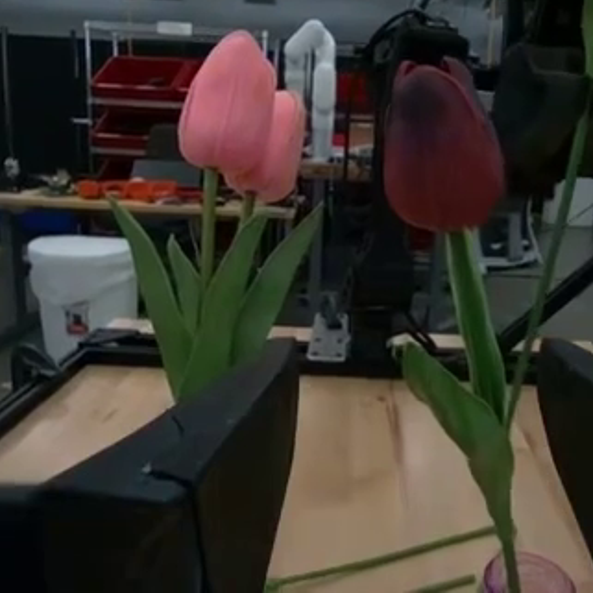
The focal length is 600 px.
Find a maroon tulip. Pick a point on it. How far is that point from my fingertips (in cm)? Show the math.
Where the fingertips would meet: at (428, 370), depth ≈ 11.0 cm
Maroon tulip: at (442, 146), depth ≈ 15.1 cm
Forward = object depth - fingertip depth = 15.1 - 11.0 = 4.1 cm
Right of the fingertips ≈ 0.7 cm
Down from the fingertips ≈ -4.9 cm
Total distance = sqrt(forward^2 + right^2 + down^2) = sqrt(4.1^2 + 0.7^2 + (-4.9)^2) = 6.4 cm
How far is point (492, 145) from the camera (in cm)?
15.9
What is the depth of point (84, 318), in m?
2.44
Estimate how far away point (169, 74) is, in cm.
377.3
